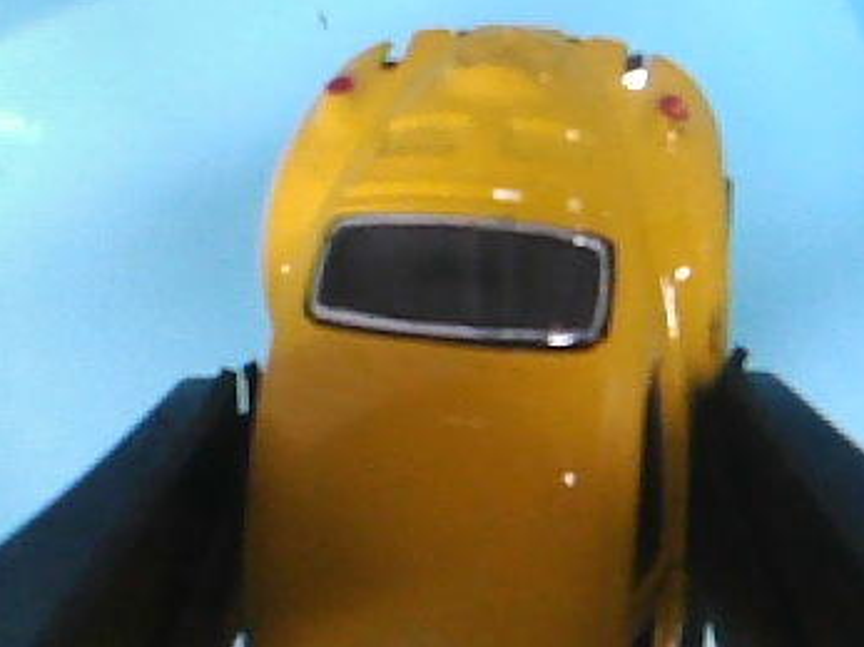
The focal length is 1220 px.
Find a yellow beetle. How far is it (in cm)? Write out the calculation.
Pixel: (499, 260)
Edges: (259, 417), (687, 445)
Apparent size = √((687 − 259)² + (445 − 417)²) = 429 px
Actual size ≈ 4.0 cm
Distance from the camera = focal length × actual size ÷ apparent size = 1220 × 4.0 ÷ 429 = 11.4 cm
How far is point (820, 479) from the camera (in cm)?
9.5
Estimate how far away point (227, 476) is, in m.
0.113
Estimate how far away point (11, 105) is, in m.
0.287
